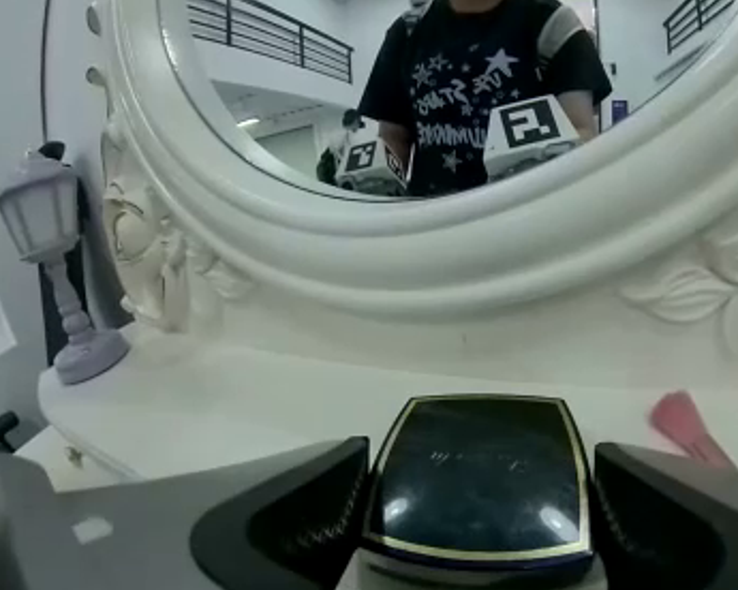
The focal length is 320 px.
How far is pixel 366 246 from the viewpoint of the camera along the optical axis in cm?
14.7

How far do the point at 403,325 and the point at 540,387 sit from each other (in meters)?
0.079

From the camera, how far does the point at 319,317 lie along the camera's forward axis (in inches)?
8.07

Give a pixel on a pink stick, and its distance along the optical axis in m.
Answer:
(687, 428), 0.081 m

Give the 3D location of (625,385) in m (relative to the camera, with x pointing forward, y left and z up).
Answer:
(0.119, -0.119, -0.046)

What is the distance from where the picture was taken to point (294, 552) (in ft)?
0.248

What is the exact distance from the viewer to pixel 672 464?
5.7 centimetres

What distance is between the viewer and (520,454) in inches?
3.64

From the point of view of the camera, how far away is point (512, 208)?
108 mm

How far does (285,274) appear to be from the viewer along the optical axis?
184 millimetres

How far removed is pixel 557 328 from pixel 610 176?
0.240ft

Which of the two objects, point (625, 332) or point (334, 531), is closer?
point (334, 531)

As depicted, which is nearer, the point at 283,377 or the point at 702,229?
the point at 702,229

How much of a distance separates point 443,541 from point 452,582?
1.7 centimetres

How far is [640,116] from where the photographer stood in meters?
0.077

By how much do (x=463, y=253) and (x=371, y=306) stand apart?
0.057 metres

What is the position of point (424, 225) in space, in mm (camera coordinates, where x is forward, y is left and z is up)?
(131, -22, 29)

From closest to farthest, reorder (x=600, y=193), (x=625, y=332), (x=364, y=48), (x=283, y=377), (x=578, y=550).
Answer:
(x=578, y=550), (x=600, y=193), (x=625, y=332), (x=283, y=377), (x=364, y=48)
